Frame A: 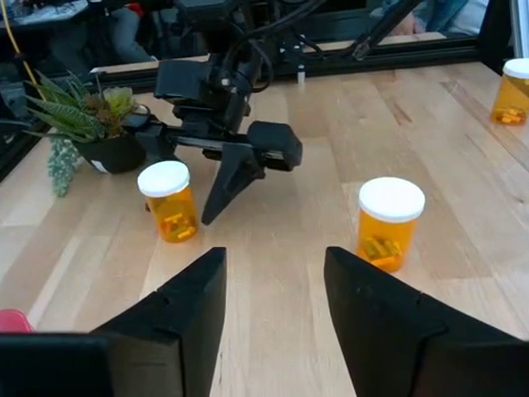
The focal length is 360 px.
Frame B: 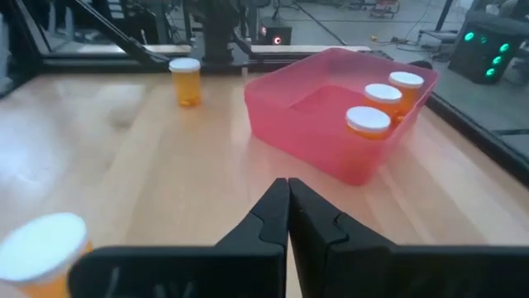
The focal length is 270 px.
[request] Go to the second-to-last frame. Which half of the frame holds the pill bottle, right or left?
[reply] left
